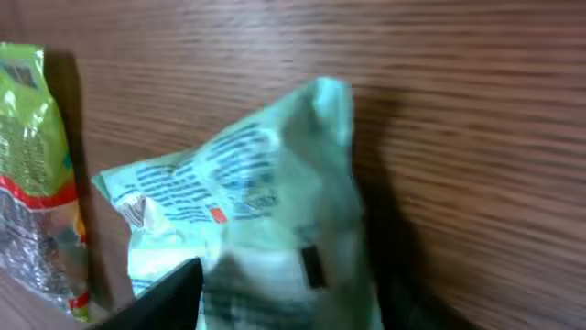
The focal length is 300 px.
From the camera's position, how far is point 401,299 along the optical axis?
0.074 metres

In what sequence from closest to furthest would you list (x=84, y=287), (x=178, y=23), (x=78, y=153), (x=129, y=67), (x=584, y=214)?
(x=584, y=214), (x=178, y=23), (x=129, y=67), (x=78, y=153), (x=84, y=287)

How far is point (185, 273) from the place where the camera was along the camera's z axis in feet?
0.263

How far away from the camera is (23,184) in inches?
6.79

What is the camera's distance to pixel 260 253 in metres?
0.075

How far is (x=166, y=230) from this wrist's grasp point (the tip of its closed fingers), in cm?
4.8

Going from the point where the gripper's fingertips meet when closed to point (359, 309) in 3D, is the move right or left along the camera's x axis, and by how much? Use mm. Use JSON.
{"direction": "right", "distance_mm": 19}

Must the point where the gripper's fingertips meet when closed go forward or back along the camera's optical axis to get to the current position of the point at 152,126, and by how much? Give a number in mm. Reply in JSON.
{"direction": "forward", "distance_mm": 40}

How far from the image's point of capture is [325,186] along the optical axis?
0.076m

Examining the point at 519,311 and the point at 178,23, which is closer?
the point at 519,311

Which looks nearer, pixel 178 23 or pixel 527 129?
pixel 527 129

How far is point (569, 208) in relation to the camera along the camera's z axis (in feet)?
0.224

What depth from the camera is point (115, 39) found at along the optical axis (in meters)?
0.132

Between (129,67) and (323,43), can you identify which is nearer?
(323,43)

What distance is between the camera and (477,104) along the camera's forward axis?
0.237 ft

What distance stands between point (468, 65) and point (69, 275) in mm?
240

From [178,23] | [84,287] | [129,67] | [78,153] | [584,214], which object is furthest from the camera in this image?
[84,287]

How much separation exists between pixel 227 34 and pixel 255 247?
0.073 metres

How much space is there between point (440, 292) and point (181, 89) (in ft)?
0.383

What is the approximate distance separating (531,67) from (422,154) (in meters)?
0.030

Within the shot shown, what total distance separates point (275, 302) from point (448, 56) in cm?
7.5

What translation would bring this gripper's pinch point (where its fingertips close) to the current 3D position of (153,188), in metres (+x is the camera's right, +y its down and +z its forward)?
(-0.048, -0.026, 0.010)

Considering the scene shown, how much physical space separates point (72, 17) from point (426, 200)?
0.580 ft

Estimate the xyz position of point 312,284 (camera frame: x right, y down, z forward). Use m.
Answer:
(0.006, 0.030, 0.073)

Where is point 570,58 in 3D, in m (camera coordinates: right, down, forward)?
(0.059, -0.022, 0.062)

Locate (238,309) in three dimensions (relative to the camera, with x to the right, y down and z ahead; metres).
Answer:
(-0.014, 0.041, 0.083)

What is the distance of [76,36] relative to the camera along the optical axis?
0.146 meters
